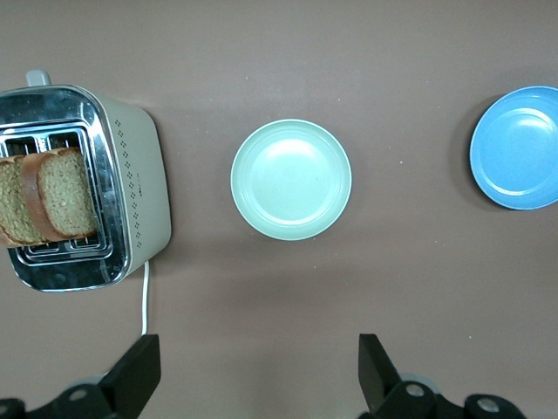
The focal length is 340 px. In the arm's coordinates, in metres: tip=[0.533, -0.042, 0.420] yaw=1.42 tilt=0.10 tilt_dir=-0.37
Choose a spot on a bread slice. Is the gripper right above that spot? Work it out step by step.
Bread slice: pixel (57, 195)
Where the gripper would land: (281, 203)
Offset right in the image ≈ -0.244 m
Offset up in the image ≈ 0.045 m
Image right, in the arm's axes = (cos(yaw), sin(yaw)) = (cos(1.42), sin(1.42)) = (0.150, 0.989)
Image up, in the arm's axes = (-sin(yaw), cos(yaw)) = (-0.989, 0.150)
Move = offset right × image right + offset up × image up = -0.244 × (0.150, 0.989) + 0.045 × (-0.989, 0.150) = (-0.081, -0.235) m
New position = tip + move = (0.533, -0.042) + (-0.081, -0.235) = (0.452, -0.277) m
Length of the move = √((-0.081)² + (-0.235)²) = 0.249 m
Lined up (within 0.02 m)? 0.249 ≥ 0.02, so no
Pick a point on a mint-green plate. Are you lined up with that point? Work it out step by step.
Mint-green plate: pixel (291, 168)
Where the gripper would land: (281, 203)
Offset right in the image ≈ 0.018 m
Offset up in the image ≈ 0.059 m
Image right, in the arm's axes = (cos(yaw), sin(yaw)) = (cos(1.42), sin(1.42)) = (0.150, 0.989)
Image up, in the arm's axes = (-sin(yaw), cos(yaw)) = (-0.989, 0.150)
Move = offset right × image right + offset up × image up = 0.018 × (0.150, 0.989) + 0.059 × (-0.989, 0.150) = (-0.056, 0.027) m
New position = tip + move = (0.533, -0.042) + (-0.056, 0.027) = (0.477, -0.015) m
Length of the move = √((-0.056)² + 0.027²) = 0.062 m
Lined up (within 0.02 m)? 0.062 ≥ 0.02, so no
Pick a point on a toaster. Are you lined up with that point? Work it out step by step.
Toaster: pixel (45, 117)
Where the gripper would land: (281, 203)
Offset right in the image ≈ -0.265 m
Offset up in the image ≈ 0.133 m
Image right, in the arm's axes = (cos(yaw), sin(yaw)) = (cos(1.42), sin(1.42)) = (0.150, 0.989)
Image up, in the arm's axes = (-sin(yaw), cos(yaw)) = (-0.989, 0.150)
Move = offset right × image right + offset up × image up = -0.265 × (0.150, 0.989) + 0.133 × (-0.989, 0.150) = (-0.171, -0.242) m
New position = tip + move = (0.533, -0.042) + (-0.171, -0.242) = (0.362, -0.284) m
Length of the move = √((-0.171)² + (-0.242)²) = 0.296 m
Lined up (within 0.02 m)? 0.296 ≥ 0.02, so no
